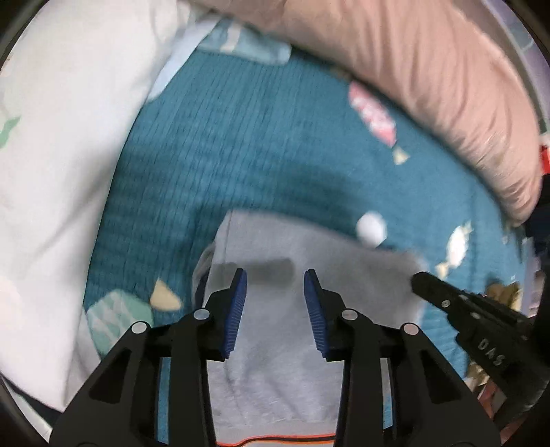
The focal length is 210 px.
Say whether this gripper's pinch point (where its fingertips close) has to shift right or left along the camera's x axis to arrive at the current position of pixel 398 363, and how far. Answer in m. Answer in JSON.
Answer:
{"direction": "right", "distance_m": 0.049}

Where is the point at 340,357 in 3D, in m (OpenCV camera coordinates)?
(0.026, 0.051, 0.067)

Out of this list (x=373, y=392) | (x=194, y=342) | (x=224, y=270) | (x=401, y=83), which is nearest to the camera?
(x=373, y=392)

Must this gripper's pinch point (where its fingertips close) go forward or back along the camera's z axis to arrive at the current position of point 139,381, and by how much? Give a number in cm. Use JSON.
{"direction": "back", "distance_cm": 8.7}

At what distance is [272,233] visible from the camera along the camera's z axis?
15.0 cm

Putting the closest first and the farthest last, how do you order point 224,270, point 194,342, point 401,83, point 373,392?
point 373,392 < point 194,342 < point 224,270 < point 401,83

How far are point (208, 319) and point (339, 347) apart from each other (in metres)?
0.051

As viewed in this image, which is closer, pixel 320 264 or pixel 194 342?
pixel 194 342

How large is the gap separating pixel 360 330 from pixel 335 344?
0.036 ft

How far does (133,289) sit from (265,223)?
11.9 cm

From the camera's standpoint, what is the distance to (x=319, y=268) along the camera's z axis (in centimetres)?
15.3

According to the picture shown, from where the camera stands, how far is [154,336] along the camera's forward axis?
0.224ft

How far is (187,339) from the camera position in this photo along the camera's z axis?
64mm

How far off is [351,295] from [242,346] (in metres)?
0.092

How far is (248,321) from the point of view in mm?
138

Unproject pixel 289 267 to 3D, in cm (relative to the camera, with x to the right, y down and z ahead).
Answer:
(1.0, 3.1, 14.8)

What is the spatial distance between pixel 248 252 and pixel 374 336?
3.89 inches

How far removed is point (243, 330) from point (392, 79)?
0.315 m

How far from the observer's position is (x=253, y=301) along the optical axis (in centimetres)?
14.1

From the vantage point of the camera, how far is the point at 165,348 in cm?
6.4

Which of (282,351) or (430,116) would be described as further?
(430,116)

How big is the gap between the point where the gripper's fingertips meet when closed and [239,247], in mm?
33

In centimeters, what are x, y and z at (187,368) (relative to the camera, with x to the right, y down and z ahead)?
(-2.7, 4.5, 5.1)

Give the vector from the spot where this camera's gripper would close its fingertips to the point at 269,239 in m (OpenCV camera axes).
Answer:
(-0.003, -0.023, 0.018)

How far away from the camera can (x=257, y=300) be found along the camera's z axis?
14.2 cm

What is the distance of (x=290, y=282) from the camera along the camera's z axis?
0.147m
